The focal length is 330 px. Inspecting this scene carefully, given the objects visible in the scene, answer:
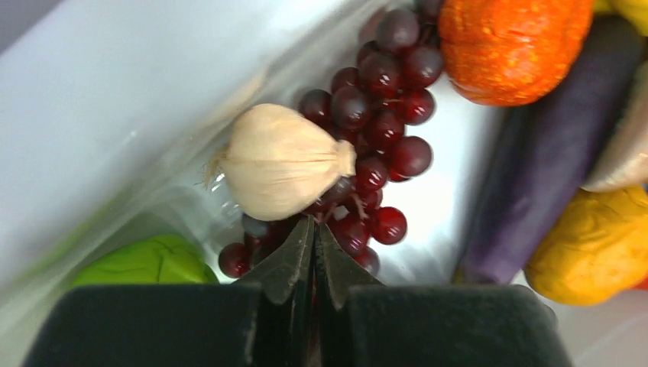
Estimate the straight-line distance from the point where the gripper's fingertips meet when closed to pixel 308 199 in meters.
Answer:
0.015

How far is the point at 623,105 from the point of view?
0.172 meters

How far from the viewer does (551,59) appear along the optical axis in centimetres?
14.0

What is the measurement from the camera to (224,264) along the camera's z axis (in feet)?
0.568

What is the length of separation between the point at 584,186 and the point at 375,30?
151 millimetres

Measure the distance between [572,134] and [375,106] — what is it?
0.354 ft

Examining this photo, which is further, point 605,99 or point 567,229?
point 567,229

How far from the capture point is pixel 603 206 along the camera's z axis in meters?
0.192

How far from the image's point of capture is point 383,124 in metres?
0.161

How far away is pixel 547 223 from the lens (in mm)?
192

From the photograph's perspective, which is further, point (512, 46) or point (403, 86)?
point (403, 86)

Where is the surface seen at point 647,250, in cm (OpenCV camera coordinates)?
(18.8, 3.6, 18.6)

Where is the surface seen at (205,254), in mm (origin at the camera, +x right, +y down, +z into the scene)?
(-69, 42, 203)

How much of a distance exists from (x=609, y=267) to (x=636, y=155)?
0.071 metres

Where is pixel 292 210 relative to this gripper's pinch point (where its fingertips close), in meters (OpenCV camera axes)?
(-0.009, -0.008, -0.003)

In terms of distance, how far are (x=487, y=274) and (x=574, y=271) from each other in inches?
1.86

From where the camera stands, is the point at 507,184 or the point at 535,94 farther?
the point at 507,184

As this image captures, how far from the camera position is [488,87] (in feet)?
0.496

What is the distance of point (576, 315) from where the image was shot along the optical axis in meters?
0.245

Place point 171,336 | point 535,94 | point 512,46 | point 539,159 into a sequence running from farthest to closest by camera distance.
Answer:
point 539,159
point 535,94
point 512,46
point 171,336

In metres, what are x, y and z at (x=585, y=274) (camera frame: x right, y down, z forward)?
(0.157, 0.052, 0.192)

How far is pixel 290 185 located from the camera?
0.139 metres

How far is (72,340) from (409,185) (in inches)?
7.95

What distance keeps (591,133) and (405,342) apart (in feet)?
0.660

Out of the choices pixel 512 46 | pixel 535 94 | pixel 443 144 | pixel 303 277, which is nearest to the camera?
pixel 303 277

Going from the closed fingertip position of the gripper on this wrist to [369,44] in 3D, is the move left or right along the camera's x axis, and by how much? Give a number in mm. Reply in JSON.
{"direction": "right", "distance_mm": 28}

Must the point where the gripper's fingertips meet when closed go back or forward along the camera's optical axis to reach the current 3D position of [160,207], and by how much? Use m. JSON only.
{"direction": "forward", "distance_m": 0.040}
